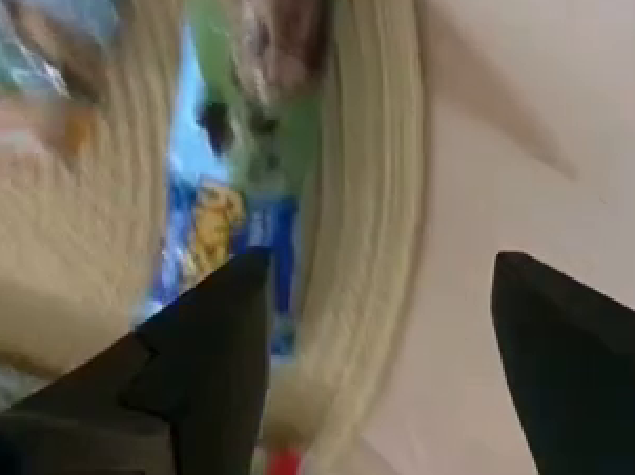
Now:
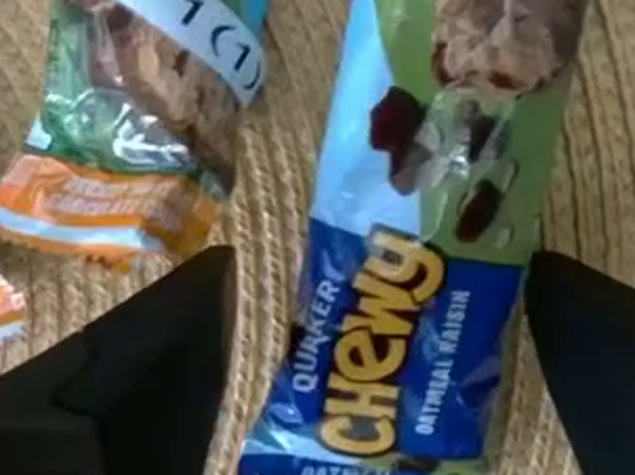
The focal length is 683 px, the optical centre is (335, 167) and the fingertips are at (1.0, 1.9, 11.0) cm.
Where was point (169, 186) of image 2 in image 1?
[53, 104]
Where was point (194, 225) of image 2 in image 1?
[73, 128]
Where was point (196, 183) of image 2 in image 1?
[72, 102]
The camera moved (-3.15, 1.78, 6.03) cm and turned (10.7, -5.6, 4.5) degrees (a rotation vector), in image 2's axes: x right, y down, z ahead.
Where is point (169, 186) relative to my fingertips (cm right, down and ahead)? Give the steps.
Match in image 1: (53, 104)
Lens distortion: small
Corrected for the turn = (53, 104) rotated by (-10.7, 5.6, -4.5) degrees = (129, 251)
Disparity in y = 251 − 186 = 65 px
Pixels from centre = 251 − 167 = 84 px
Depth = (focal length × move down − pixels from centre × move ahead) ÷ disparity = (683 × 1.78 − 84 × 6.03) ÷ 65 = (1215.74 − 506.52) ÷ 65 = 709.22 ÷ 65 = 10.9 cm
Right of the camera = (x − centre x) × depth ÷ focal length = (169 − 335) × 10.9 ÷ 683 = -2.6 cm
Down from the camera = (y − centre y) × depth ÷ focal length = (186 − 167) × 10.9 ÷ 683 = 0.3 cm
From the fingertips = (right, down, depth) − fingertips = (-2.6, 0.3, 10.9) − (1.0, 1.9, 11.0) = (-3.6, -1.6, -0.1) cm
Would closing now pinch that exact spot? maybe
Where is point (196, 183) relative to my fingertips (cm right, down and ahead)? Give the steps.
Match in image 1: (72, 102)
Lens distortion: small
Corrected for the turn = (72, 102) rotated by (-10.7, 5.6, -4.5) degrees = (146, 248)
Disparity in y = 248 − 183 = 65 px
Pixels from centre = 248 − 167 = 81 px
Depth = (focal length × move down − pixels from centre × move ahead) ÷ disparity = (683 × 1.78 − 81 × 6.03) ÷ 65 = (1215.74 − 488.43) ÷ 65 = 727.31 ÷ 65 = 11.2 cm
Right of the camera = (x − centre x) × depth ÷ focal length = (196 − 335) × 11.2 ÷ 683 = -2.3 cm
Down from the camera = (y − centre y) × depth ÷ focal length = (183 − 167) × 11.2 ÷ 683 = 0.3 cm
From the fingertips = (right, down, depth) − fingertips = (-2.3, 0.3, 11.2) − (1.0, 1.9, 11.0) = (-3.3, -1.6, 0.2) cm
Would closing now pinch that exact spot? maybe
